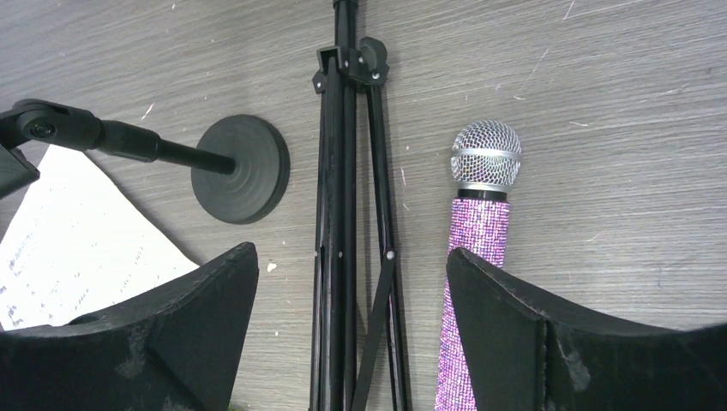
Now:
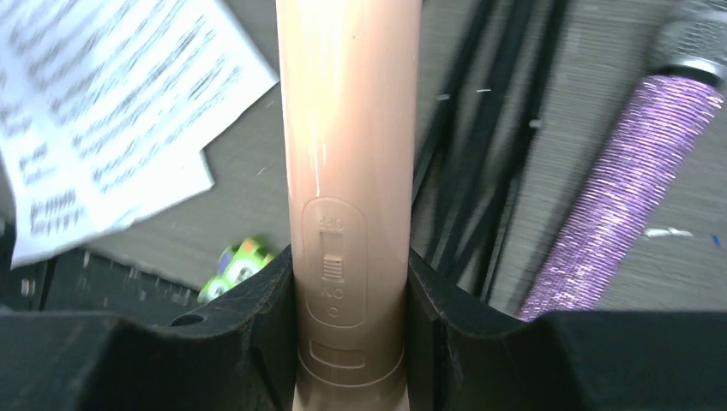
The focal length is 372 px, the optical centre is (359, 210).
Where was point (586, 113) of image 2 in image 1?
[433, 229]
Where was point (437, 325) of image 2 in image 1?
on the gripper
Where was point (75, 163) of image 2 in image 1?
hidden
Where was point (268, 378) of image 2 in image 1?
on the gripper
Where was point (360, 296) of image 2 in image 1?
out of view
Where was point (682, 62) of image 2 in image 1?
[467, 186]
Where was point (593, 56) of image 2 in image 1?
[422, 183]
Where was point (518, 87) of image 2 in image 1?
[375, 224]
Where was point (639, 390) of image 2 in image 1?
on the gripper
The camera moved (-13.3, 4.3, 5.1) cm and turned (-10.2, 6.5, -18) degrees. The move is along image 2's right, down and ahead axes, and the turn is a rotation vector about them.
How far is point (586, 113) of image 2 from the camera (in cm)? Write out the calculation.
In image 1: (433, 229)
Lens distortion: small
Corrected for the turn = (433, 229) rotated by (10.2, -6.5, 18) degrees = (392, 179)
Parallax in x = 392 - 586 = -194 px
Pixels from centre = 392 - 359 = 33 px
Depth = (focal length × move right - pixels from centre × move ahead) / parallax = (372 × (-13.3) - 33 × 5.1) / (-194) = (-4947.6 - 168.3) / (-194) = -5115.9 / (-194) = 26.4 cm
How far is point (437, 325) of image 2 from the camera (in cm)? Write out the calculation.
In image 1: it moves with the camera, so can't triangulate
Estimated depth ≈ 8.0 cm
